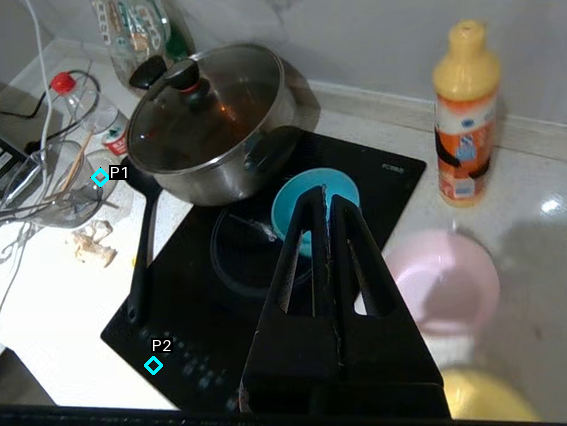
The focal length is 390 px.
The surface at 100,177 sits 69 cm from the camera.
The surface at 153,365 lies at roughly 48 cm from the camera.
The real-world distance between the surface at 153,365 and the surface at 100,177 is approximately 37 cm.
